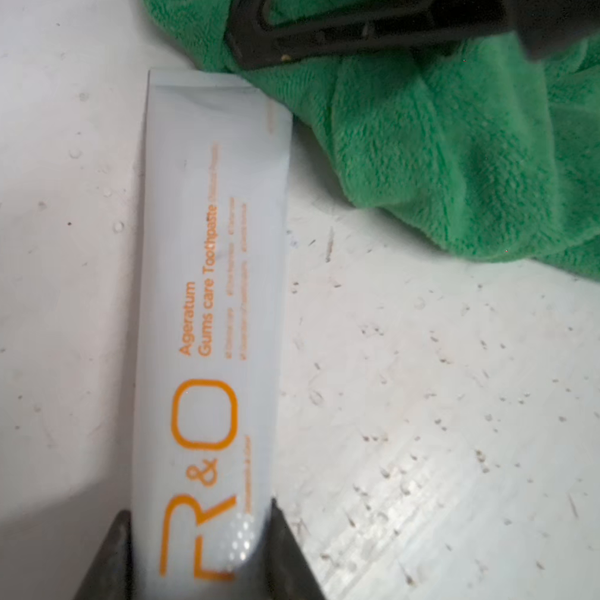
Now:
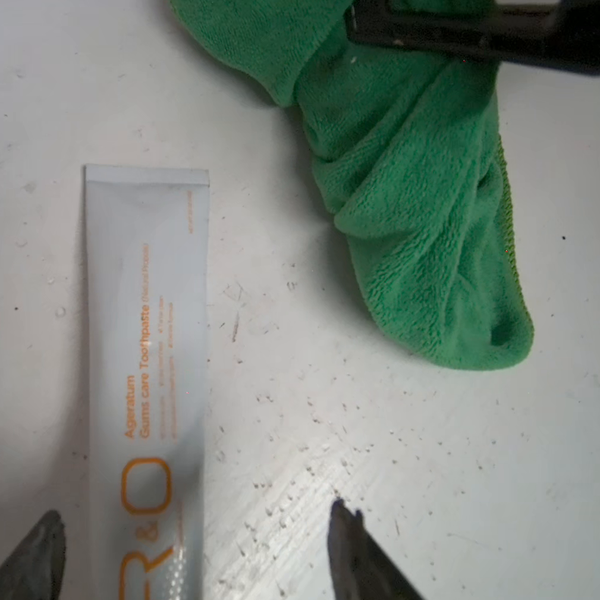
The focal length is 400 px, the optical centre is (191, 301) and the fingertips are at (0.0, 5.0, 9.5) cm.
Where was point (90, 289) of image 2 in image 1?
[152, 197]
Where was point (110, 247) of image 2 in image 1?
[172, 149]
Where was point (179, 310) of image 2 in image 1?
[254, 213]
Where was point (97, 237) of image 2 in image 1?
[157, 142]
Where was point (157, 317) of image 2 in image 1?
[227, 218]
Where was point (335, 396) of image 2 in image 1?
[469, 331]
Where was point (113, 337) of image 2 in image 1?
[171, 242]
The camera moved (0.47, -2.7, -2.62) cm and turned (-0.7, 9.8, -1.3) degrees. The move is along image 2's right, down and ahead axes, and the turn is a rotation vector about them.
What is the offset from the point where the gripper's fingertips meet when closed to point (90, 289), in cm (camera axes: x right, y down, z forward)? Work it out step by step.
Match in image 1: (152, 197)
Lens distortion: small
With the camera's turn undone = (152, 197) rotated by (0.7, -9.8, 1.3) degrees = (83, 187)
Parallax in y = 187 − 289 = -102 px
Pixels from centre = 187 − 301 = -114 px
Depth = (focal length × move down − pixels from centre × move ahead) / parallax = (400 × (-2.7) − (-114) × (-2.62)) / (-102) = (-1080 − 298.68) / (-102) = -1378.68 / (-102) = 13.5 cm
Right of the camera = (x − centre x) × depth / focal length = (90 − 191) × 13.5 / 400 = -3.4 cm
Down from the camera = (y − centre y) × depth / focal length = (289 − 301) × 13.5 / 400 = -0.4 cm
From the fingertips = (right, down, depth) − fingertips = (-3.4, -0.4, 13.5) − (0.0, 5.0, 9.5) = (-3.4, -5.4, 4.0) cm
Between the fingers? no
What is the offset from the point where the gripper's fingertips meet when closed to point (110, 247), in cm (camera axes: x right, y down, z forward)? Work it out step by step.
Match in image 1: (172, 149)
Lens distortion: small
With the camera's turn undone = (172, 149) rotated by (0.7, -9.8, 1.3) degrees = (106, 139)
Parallax in y = 139 − 247 = -108 px
Pixels from centre = 139 − 301 = -162 px
Depth = (focal length × move down − pixels from centre × move ahead) / parallax = (400 × (-2.7) − (-162) × (-2.62)) / (-108) = (-1080 − 424.44) / (-108) = -1504.44 / (-108) = 13.9 cm
Right of the camera ≈ -2.8 cm
Down from the camera ≈ -1.7 cm
From the fingertips = (right, down, depth) − fingertips = (-2.8, -1.7, 13.9) − (0.0, 5.0, 9.5) = (-2.8, -6.7, 4.4) cm
Between the fingers? no
